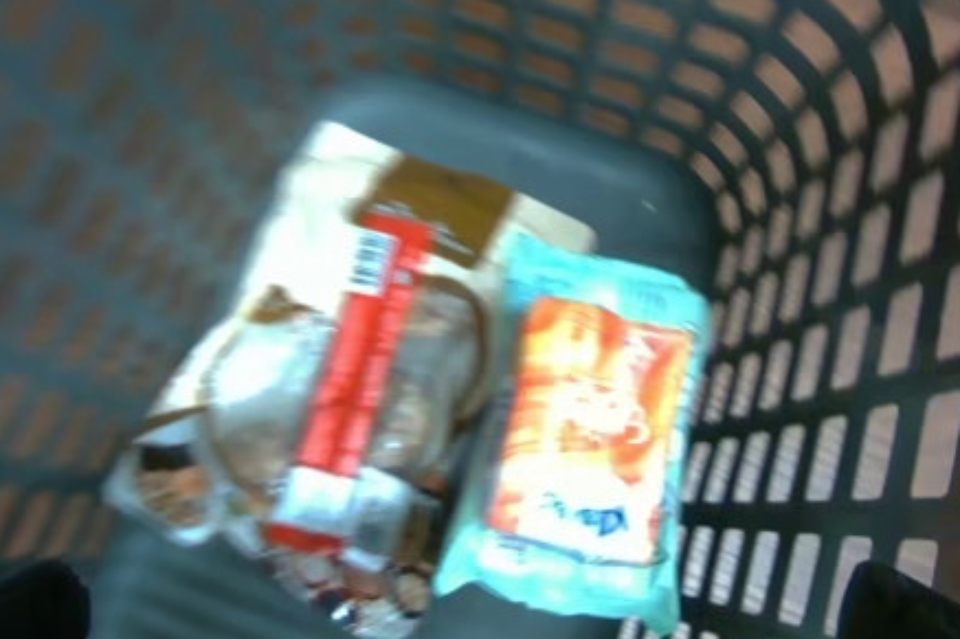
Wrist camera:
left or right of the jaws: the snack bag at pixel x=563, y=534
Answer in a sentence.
To line up with the snack bag at pixel x=563, y=534, the gripper must shift right.
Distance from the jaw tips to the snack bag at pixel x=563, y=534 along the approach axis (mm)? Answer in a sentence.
Projected onto the approach axis, the distance from the fingertips to the snack bag at pixel x=563, y=534 comes to 100 mm.
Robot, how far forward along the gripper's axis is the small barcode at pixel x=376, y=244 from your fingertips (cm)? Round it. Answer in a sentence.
Projected onto the approach axis, the distance from the fingertips to the small barcode at pixel x=376, y=244 comes to 25 cm.
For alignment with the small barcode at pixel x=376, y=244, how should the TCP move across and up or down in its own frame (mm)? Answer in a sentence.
The sideways and vertical offset from the gripper's axis to the small barcode at pixel x=376, y=244 is 34 mm left and 32 mm down.
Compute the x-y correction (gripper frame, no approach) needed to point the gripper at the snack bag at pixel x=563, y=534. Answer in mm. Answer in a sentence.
To center the snack bag at pixel x=563, y=534 on the tool axis, the gripper moves 35 mm right and 74 mm down.
